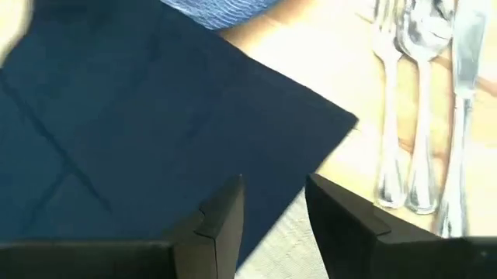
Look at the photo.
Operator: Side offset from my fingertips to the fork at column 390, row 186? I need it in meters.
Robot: Right 0.099 meters
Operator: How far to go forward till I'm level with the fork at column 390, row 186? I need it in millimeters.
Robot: Around 75 millimeters
